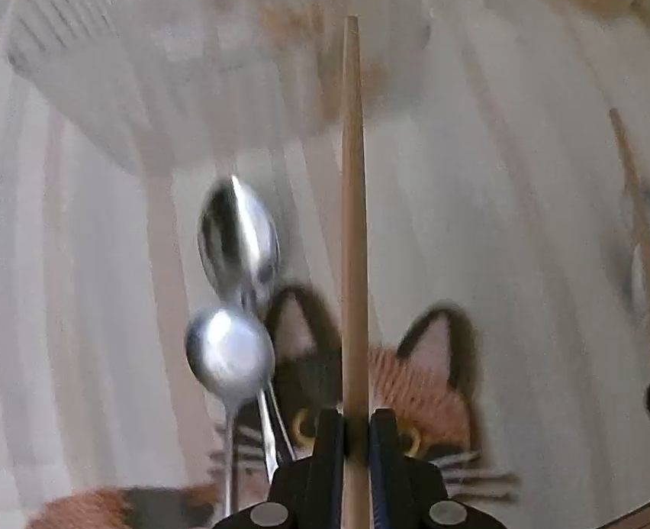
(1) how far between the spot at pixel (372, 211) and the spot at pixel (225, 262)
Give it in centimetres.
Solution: Roughly 7 cm
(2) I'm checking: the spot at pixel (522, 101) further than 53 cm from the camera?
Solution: No
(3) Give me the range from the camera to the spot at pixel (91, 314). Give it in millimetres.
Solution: Roughly 205 mm
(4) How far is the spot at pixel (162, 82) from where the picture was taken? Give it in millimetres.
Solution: Roughly 242 mm
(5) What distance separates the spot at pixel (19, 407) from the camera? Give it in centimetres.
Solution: Roughly 19 cm
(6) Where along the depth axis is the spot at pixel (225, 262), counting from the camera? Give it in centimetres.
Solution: Roughly 21 cm
